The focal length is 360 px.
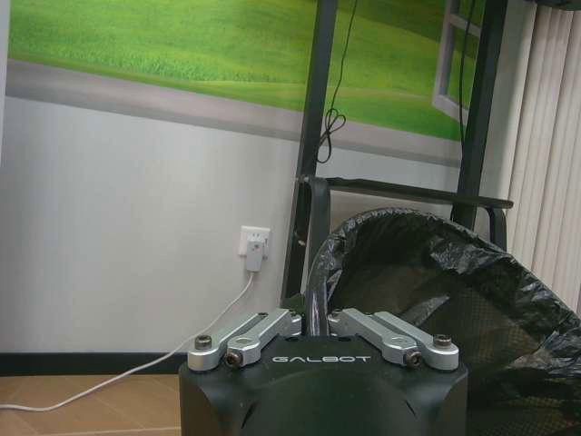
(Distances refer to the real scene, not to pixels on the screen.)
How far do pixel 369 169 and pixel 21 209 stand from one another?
3.075ft

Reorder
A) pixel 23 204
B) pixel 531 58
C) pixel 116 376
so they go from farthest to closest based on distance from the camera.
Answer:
pixel 531 58
pixel 116 376
pixel 23 204

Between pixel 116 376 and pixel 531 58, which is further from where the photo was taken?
pixel 531 58

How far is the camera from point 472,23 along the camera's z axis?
1.12 metres

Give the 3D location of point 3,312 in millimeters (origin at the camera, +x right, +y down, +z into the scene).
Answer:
(-713, 222, 872)

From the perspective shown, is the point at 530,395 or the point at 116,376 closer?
the point at 530,395

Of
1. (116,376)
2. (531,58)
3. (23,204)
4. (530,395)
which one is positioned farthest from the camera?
(531,58)

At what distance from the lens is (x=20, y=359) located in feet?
2.90

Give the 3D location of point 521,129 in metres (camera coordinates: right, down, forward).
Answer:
(0.685, -0.276, 1.052)

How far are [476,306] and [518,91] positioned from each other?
1.03m

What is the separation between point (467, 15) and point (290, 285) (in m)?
1.01

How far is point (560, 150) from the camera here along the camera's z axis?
3.561ft

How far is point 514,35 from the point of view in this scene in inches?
41.68

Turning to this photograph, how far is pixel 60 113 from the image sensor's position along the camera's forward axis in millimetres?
861

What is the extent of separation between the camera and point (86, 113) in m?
0.88

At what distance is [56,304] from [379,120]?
1027mm

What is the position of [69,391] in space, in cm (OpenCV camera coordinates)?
(-53.7, 40.8, 85.1)

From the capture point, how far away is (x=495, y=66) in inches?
40.36

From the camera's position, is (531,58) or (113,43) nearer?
(113,43)

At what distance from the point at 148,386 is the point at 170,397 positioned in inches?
2.95

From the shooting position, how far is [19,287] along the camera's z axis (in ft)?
2.88

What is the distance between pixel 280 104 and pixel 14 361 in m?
0.95

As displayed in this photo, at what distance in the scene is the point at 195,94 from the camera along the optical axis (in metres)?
0.94
